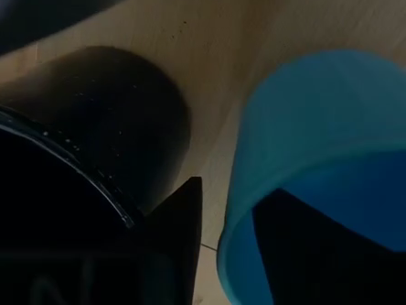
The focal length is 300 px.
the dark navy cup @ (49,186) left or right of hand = left
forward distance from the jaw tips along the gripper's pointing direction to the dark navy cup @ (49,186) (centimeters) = 4.0
